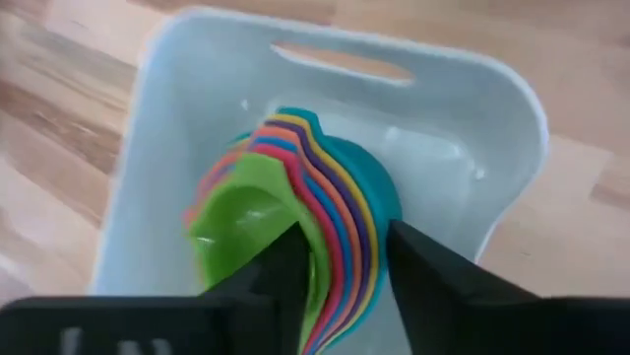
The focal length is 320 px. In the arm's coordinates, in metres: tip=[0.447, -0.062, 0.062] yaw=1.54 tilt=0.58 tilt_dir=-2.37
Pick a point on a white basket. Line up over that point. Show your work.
White basket: pixel (451, 126)
Where the gripper would land: (349, 233)
Offset right in the picture ~ 0.030 m
Offset up in the picture ~ 0.046 m
Picture right, in the arm's axes = (cos(yaw), sin(yaw)) = (cos(1.54), sin(1.54)) = (0.031, 1.000)
Picture up, in the arm's axes = (-sin(yaw), cos(yaw)) = (-1.000, 0.031)
Move = offset right * picture right + offset up * picture up = 0.030 * (0.031, 1.000) + 0.046 * (-1.000, 0.031) = (-0.045, 0.031) m
Goal = tip + move = (0.447, -0.062) + (-0.045, 0.031) = (0.402, -0.031) m
Length of the move = sqrt((-0.045)**2 + 0.031**2) = 0.055 m
Lined up before moving (within 0.02 m)? 0.055 >= 0.02, so no
